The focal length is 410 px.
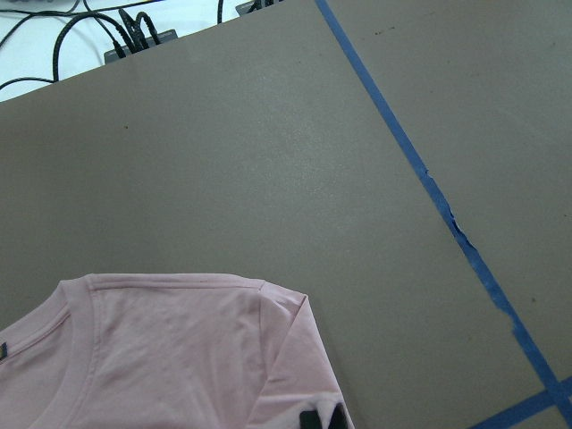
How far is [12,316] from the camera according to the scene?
30.5 cm

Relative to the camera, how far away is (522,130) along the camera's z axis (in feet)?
1.134

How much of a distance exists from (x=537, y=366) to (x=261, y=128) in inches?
10.73

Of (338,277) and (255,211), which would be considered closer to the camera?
(338,277)

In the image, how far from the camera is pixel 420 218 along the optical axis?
32.0 centimetres

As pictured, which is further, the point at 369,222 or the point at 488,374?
the point at 369,222

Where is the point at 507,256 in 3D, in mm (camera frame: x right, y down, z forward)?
(163, 32, 306)

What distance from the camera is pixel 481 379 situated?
27.5cm

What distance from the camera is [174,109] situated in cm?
36.9

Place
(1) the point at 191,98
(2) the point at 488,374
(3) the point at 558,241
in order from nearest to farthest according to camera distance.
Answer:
1. (2) the point at 488,374
2. (3) the point at 558,241
3. (1) the point at 191,98

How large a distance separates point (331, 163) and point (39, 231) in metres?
0.240

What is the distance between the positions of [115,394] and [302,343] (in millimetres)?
132

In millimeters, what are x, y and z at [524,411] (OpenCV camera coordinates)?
(154, 129, 266)

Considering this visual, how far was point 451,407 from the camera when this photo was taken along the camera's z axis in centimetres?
27.0

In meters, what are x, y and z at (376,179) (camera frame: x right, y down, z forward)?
(0.073, -0.028, 0.335)

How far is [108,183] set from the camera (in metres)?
0.342

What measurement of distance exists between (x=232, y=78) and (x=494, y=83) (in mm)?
234

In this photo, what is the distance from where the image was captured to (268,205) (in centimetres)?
33.0

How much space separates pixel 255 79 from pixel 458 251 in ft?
0.749

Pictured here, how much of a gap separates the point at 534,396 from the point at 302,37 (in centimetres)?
34.7

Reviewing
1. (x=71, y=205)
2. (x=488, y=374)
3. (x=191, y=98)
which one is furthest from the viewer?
(x=191, y=98)

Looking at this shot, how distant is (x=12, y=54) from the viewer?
0.540m

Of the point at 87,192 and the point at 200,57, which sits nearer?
the point at 87,192
